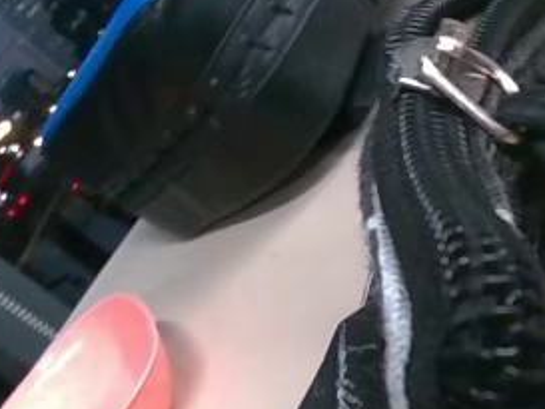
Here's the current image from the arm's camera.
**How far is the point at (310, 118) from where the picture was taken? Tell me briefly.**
The point at (310, 118) lies at roughly 41 cm from the camera.

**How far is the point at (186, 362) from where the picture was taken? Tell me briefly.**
The point at (186, 362) lies at roughly 39 cm from the camera.

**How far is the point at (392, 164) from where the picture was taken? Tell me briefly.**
The point at (392, 164) lies at roughly 7 cm from the camera.

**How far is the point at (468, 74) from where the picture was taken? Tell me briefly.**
The point at (468, 74) lies at roughly 8 cm from the camera.

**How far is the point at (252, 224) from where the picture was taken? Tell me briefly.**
The point at (252, 224) lies at roughly 46 cm from the camera.

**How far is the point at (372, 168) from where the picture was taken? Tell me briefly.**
The point at (372, 168) lies at roughly 7 cm from the camera.

